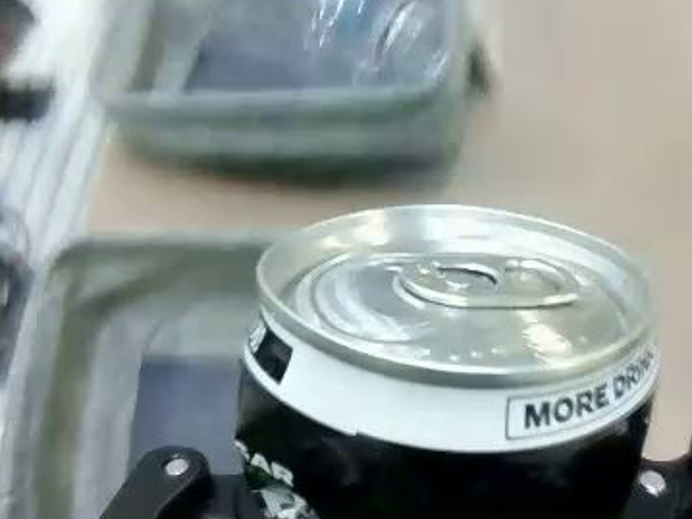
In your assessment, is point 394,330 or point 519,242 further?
point 519,242

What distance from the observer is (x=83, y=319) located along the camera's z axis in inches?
14.65

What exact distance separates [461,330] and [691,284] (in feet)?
1.141

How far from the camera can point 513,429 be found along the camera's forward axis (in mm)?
82

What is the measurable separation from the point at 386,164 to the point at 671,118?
0.665 feet

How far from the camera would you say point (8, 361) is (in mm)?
540

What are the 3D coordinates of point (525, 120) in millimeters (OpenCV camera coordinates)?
(117, -91, 444)

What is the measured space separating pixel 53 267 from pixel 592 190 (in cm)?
31.7

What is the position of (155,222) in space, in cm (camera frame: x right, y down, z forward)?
(-12.2, -2.2, 43.5)

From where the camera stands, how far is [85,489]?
35.8 cm

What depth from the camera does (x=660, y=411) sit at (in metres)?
0.356

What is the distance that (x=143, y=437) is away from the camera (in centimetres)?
37.1

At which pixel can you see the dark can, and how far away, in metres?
(448, 386), 0.085 metres

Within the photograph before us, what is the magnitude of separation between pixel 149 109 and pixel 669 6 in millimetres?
392

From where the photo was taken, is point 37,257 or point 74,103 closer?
point 37,257

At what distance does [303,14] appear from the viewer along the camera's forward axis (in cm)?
49.3

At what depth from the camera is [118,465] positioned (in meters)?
0.364

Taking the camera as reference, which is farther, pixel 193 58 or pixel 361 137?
pixel 193 58
